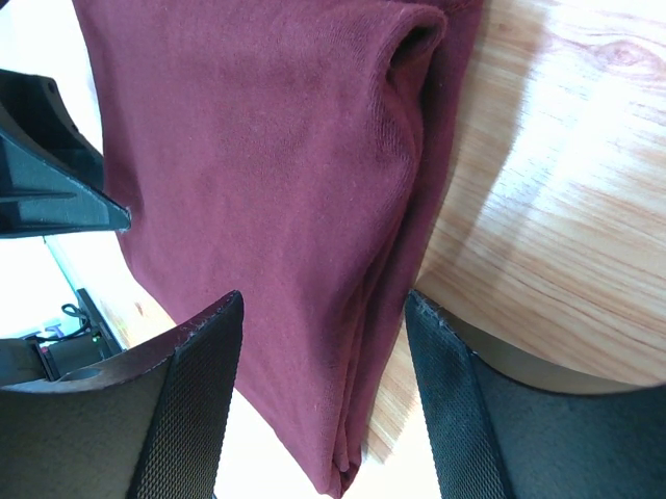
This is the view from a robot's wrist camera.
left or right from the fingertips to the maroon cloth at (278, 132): Left.
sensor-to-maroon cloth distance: 143 millimeters.
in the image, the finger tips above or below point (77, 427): Above.
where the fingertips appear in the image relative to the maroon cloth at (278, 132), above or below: Below.
